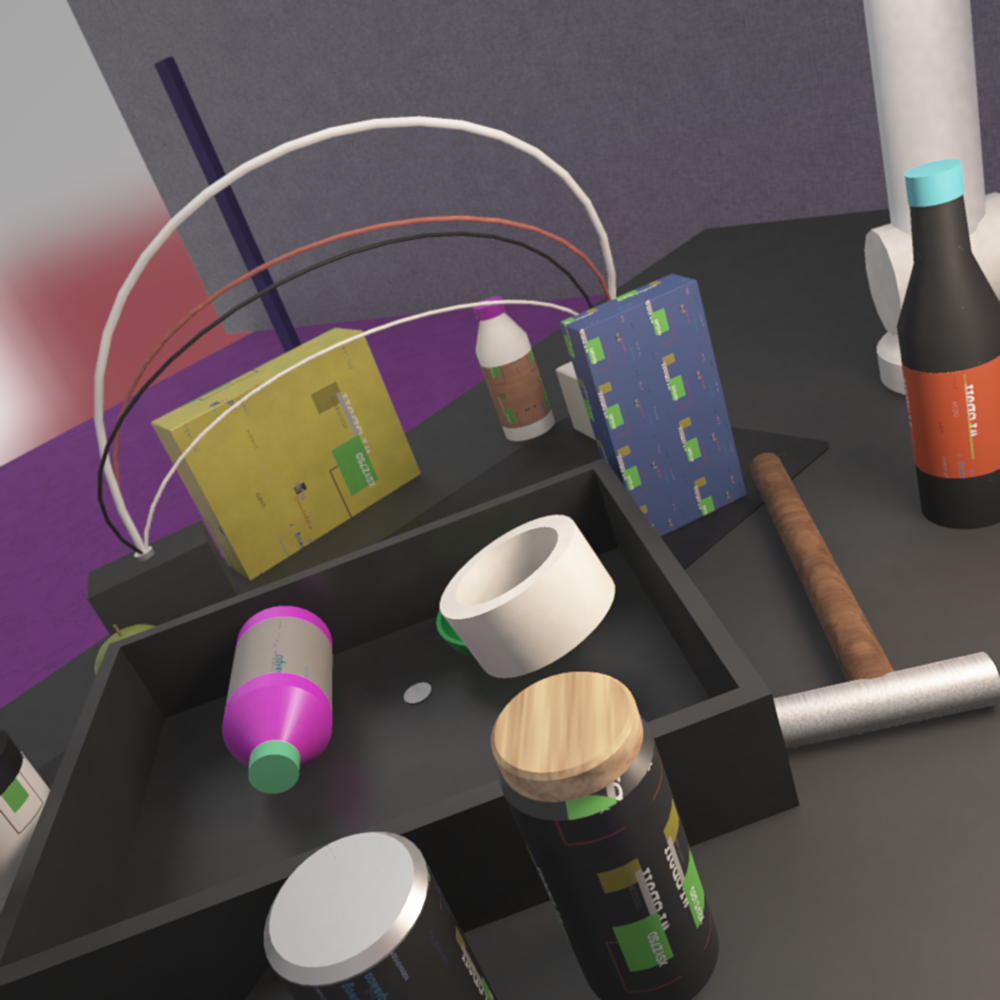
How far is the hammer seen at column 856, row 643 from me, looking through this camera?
about 0.513 meters
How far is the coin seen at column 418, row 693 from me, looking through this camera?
about 0.638 meters
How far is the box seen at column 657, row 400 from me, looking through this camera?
about 0.677 meters
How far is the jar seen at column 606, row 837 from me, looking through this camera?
about 0.343 meters
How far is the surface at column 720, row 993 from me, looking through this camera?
about 0.396 meters
